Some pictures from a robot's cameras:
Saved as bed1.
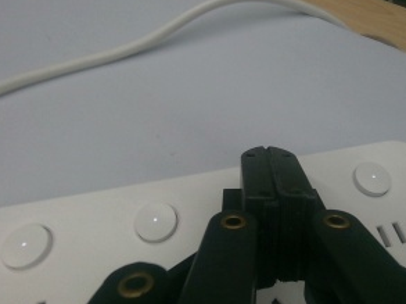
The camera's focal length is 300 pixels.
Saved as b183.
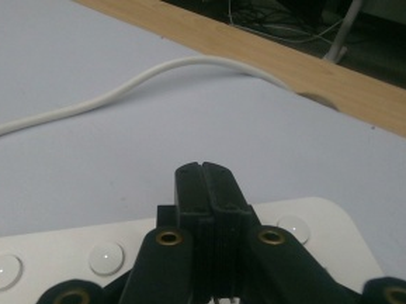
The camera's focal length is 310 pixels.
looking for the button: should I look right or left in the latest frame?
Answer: left
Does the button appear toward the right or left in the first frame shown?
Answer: right
